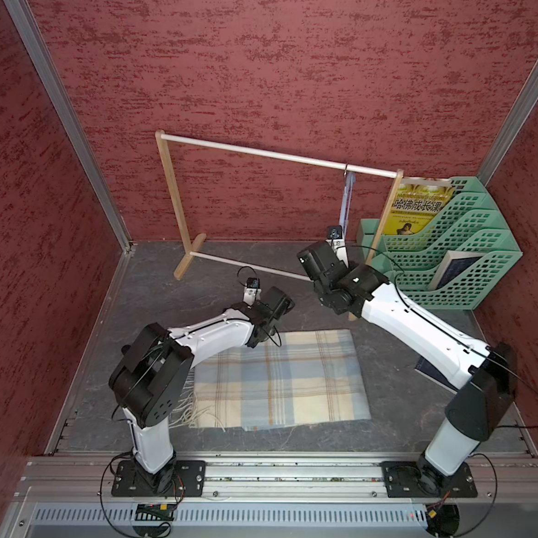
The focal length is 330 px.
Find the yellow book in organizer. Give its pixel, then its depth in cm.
(406, 217), 111.3 cm
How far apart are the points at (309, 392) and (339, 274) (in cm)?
39.7
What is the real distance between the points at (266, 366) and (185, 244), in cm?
50.0
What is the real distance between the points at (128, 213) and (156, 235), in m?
0.123
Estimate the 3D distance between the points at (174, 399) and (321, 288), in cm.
31.9
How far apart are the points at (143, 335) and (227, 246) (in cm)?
74.8
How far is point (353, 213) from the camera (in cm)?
117.3
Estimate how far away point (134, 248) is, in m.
1.243
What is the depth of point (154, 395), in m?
0.474
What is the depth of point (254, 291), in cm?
84.4
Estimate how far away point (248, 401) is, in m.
0.853
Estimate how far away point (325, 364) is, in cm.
91.5
